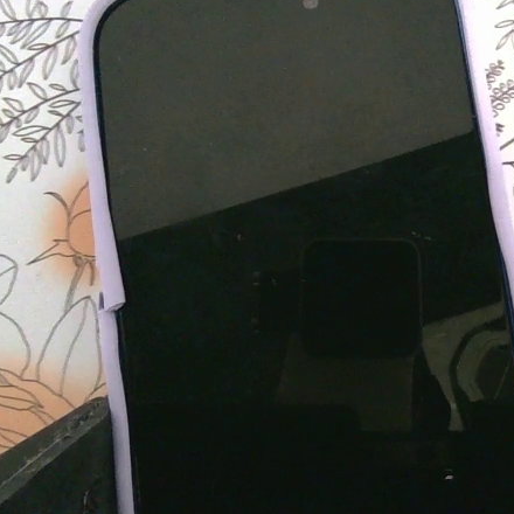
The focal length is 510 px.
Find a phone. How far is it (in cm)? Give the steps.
Position in the image: (327, 397)
Edges: (99, 269), (498, 236)
Span in the image = √((498 - 99)² + (269 - 236)²) = 400 px
Real span ≈ 7.5 cm
Depth = focal length · real span / span in the image = 510 · 7.5 / 400 = 9.6 cm
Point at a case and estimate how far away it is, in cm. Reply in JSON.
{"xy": [479, 49], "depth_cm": 10.5}
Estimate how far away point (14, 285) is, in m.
0.10
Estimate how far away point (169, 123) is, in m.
0.10
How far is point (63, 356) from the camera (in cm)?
10.0
